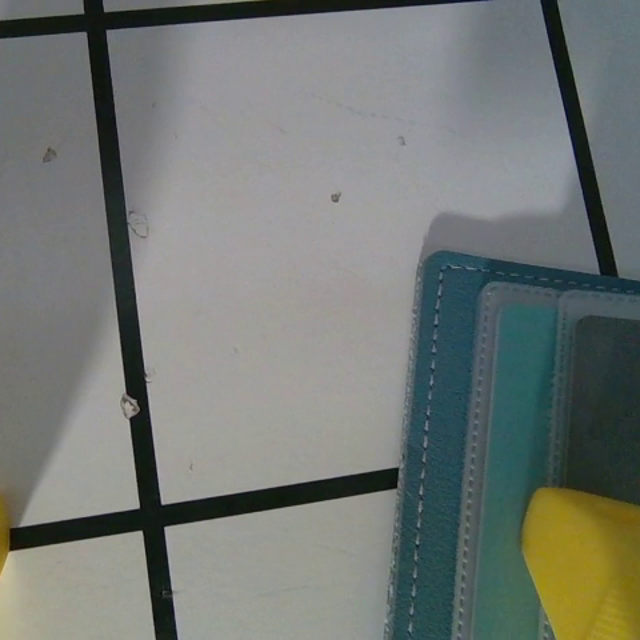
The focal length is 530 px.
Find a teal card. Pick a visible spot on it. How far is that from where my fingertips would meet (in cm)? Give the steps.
Where the fingertips would meet: pixel (264, 515), depth ≈ 9.4 cm
Teal card: pixel (520, 406), depth ≈ 10.0 cm
Ahead = object depth - fingertip depth = 10.0 - 9.4 = 0.6 cm
Right of the fingertips ≈ 4.9 cm
Down from the fingertips ≈ -1.8 cm
Total distance = √(ahead² + right² + down²) = √(0.6² + 4.9² + (-1.8)²) = 5.3 cm
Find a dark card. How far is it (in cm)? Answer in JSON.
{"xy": [627, 386], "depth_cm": 10.1}
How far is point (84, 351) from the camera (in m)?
0.100
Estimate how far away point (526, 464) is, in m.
0.099
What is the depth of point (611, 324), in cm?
10.3
